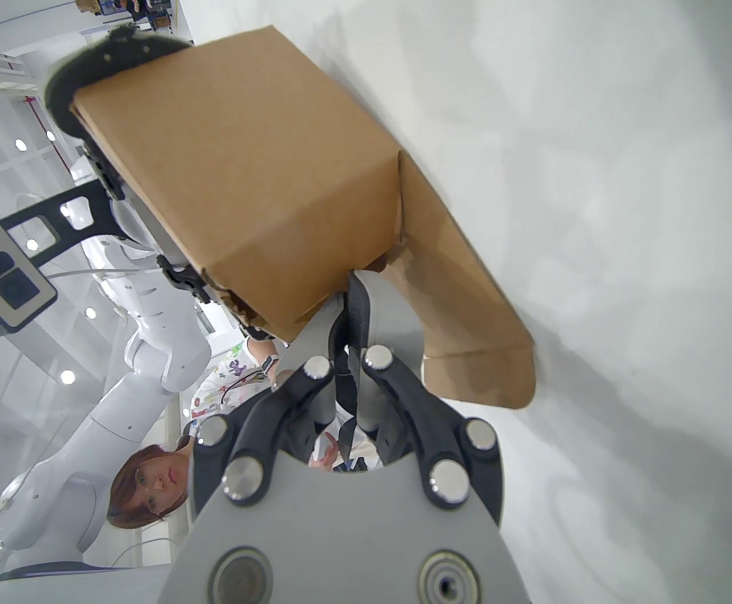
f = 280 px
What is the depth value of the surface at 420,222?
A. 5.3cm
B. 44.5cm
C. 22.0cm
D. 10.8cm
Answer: D. 10.8cm
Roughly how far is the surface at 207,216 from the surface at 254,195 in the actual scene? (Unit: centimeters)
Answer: 1.5cm.
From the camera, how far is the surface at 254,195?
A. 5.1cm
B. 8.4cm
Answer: B. 8.4cm
